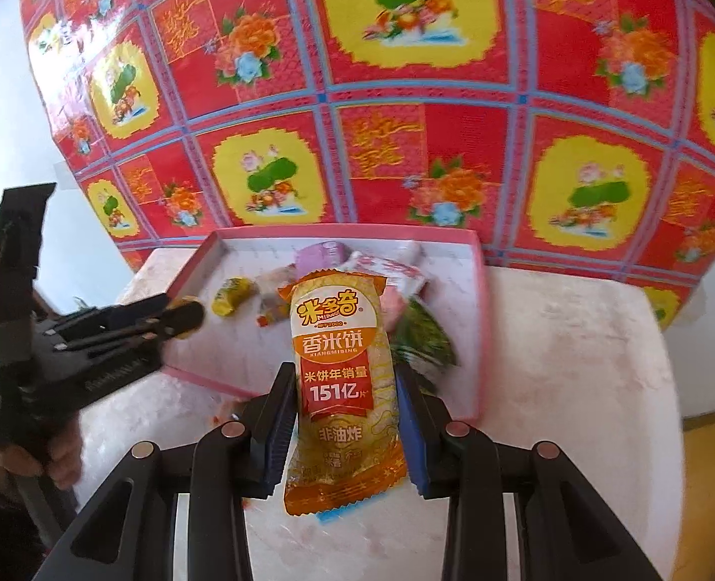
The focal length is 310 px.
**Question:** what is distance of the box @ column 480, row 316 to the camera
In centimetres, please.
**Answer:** 21 cm

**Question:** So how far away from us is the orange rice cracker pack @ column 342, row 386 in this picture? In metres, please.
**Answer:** 0.10 m

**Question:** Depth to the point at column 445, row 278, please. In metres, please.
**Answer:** 0.27 m

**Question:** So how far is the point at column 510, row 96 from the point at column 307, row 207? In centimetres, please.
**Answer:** 21 cm

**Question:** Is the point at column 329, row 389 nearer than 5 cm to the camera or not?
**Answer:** no

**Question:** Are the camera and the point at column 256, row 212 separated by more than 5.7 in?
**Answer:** yes

